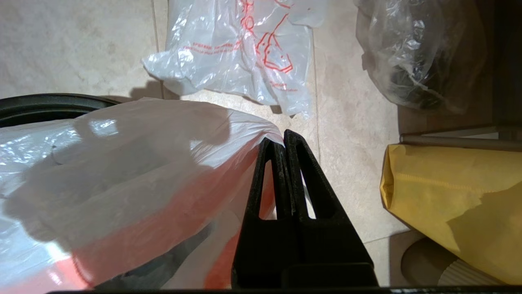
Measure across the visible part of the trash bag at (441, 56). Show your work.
Physical span ≈ 25.1 cm
Edges: (363, 56), (485, 56)
Apparent span = 485 - 363 = 122 px
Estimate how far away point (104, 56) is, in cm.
43.5
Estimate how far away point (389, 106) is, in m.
0.608
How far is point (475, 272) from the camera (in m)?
0.511
